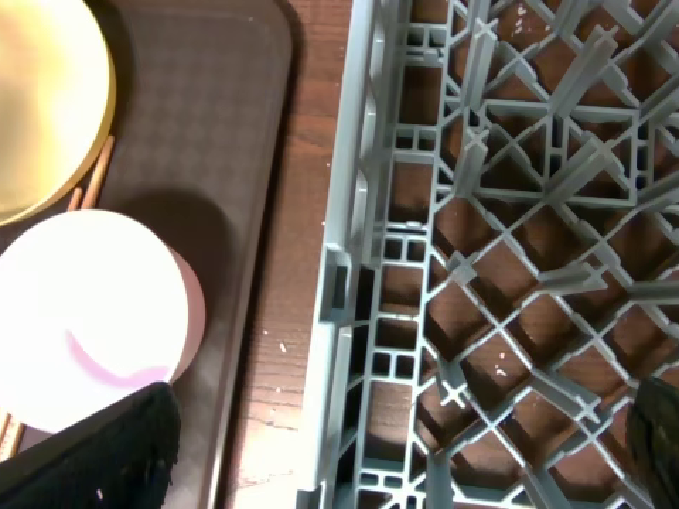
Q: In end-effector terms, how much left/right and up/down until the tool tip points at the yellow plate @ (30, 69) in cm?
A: 25.3 centimeters to the left; 5.6 centimeters up
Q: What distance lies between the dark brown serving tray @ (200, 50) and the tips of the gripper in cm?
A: approx. 30.6 centimeters
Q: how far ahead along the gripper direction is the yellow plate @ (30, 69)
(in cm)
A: approx. 26.2 centimeters
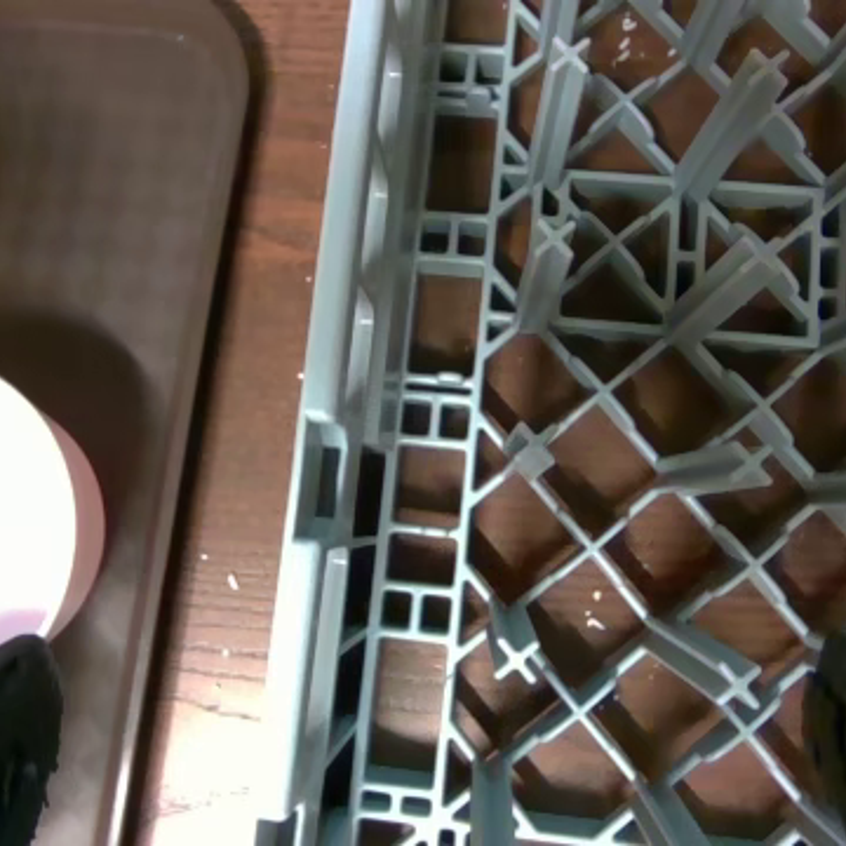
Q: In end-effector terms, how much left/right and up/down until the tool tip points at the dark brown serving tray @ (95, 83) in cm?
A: 13.6 centimeters to the left; 6.8 centimeters up
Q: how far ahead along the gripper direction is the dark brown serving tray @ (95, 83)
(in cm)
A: approx. 26.8 centimeters
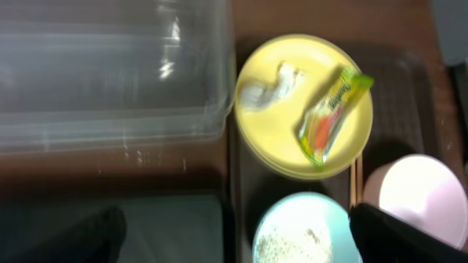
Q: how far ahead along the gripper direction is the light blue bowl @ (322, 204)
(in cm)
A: approx. 14.0 centimeters
